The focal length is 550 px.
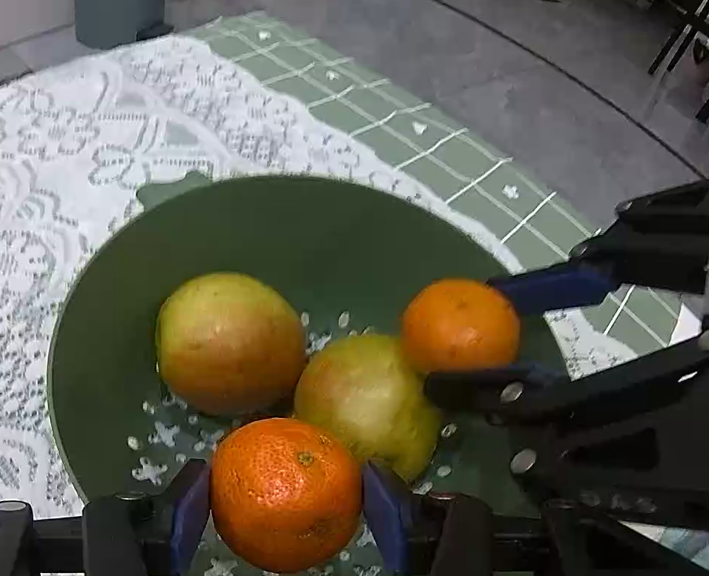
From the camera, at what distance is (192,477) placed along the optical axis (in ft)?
0.417

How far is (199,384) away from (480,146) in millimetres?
347

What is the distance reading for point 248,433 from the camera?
0.146 metres

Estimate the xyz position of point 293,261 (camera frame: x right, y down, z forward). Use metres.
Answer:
(-0.029, -0.013, 0.266)

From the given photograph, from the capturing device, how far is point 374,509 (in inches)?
5.06

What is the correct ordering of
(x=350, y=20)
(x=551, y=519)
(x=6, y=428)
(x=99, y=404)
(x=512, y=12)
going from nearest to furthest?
(x=551, y=519), (x=99, y=404), (x=6, y=428), (x=350, y=20), (x=512, y=12)

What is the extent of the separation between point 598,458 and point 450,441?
0.141m

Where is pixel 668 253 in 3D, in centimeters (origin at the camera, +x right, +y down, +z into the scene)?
(10.1, -1.3, 15.8)

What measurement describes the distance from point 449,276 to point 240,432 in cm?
14.1

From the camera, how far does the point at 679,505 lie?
0.098 metres

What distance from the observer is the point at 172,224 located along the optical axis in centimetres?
22.1

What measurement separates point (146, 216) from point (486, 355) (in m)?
0.141

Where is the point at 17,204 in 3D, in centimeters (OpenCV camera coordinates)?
(-21.2, -5.8, 30.3)

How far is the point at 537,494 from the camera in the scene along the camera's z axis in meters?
0.132

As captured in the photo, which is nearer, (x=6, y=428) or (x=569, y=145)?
(x=6, y=428)

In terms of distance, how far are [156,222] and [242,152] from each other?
18.3 cm

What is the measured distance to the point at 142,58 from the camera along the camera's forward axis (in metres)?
0.449

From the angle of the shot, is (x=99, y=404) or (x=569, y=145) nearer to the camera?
(x=99, y=404)

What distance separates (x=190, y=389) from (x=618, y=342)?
29.0 centimetres

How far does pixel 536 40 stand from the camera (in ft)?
6.674

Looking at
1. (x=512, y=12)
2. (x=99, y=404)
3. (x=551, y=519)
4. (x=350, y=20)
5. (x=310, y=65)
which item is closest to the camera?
(x=551, y=519)

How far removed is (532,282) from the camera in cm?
20.5

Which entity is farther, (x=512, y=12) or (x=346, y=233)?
(x=512, y=12)
